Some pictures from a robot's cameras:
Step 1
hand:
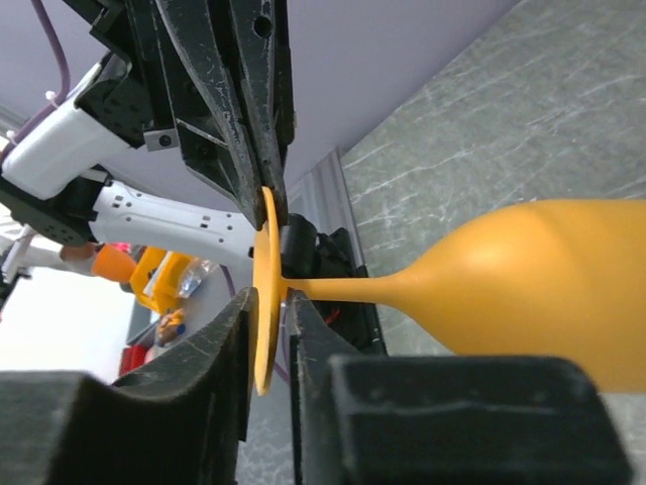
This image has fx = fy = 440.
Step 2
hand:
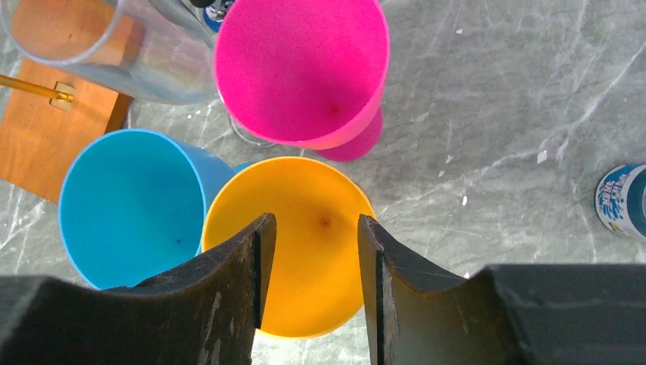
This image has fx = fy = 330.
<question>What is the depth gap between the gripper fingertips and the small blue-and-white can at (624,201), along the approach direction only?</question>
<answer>The along-axis distance from the fingertips to the small blue-and-white can at (624,201) works out to 0.063 metres.</answer>
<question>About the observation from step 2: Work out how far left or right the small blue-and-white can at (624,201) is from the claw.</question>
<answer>Taken left-right from the claw, the small blue-and-white can at (624,201) is located 0.224 metres to the right.</answer>
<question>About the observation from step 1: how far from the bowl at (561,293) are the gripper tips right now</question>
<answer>The distance from the fingertips to the bowl at (561,293) is 0.102 metres.</answer>
